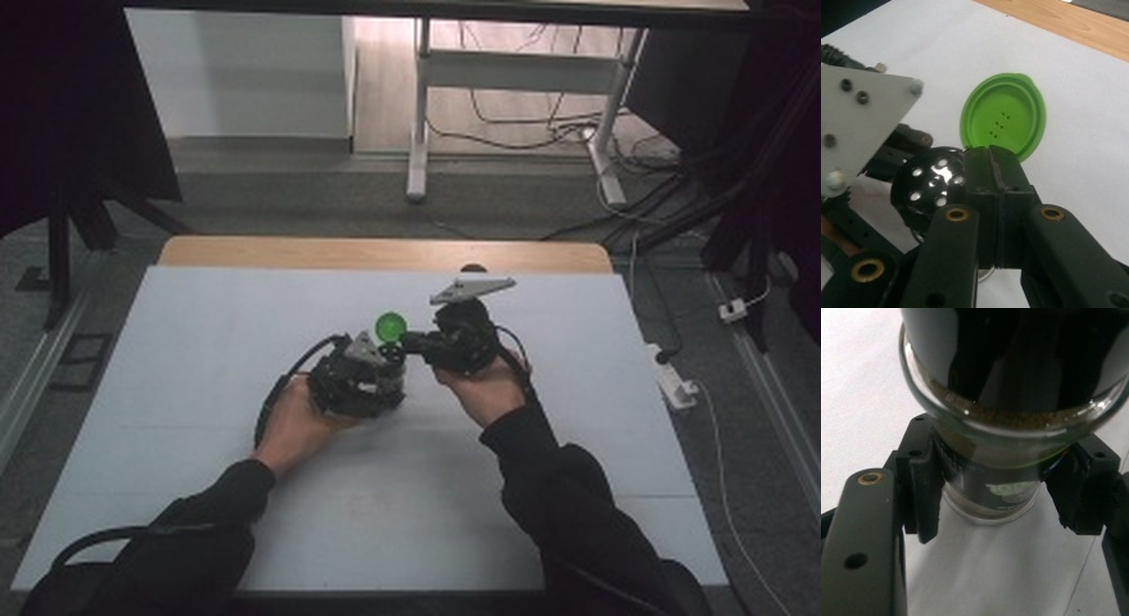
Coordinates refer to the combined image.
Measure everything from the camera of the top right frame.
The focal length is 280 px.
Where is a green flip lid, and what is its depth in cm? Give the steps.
Pixel: (1005, 116)
Edges: (965, 102), (1044, 123)
Span in the image = sqrt((1044 - 965)^2 + (123 - 102)^2) = 82 px
Actual span ≈ 3.2 cm
Distance from the camera = focal length * actual span / span in the image = 280 * 3.2 / 82 = 10.9 cm
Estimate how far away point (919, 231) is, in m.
0.099
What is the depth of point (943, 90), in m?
0.310
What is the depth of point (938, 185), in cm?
9.1
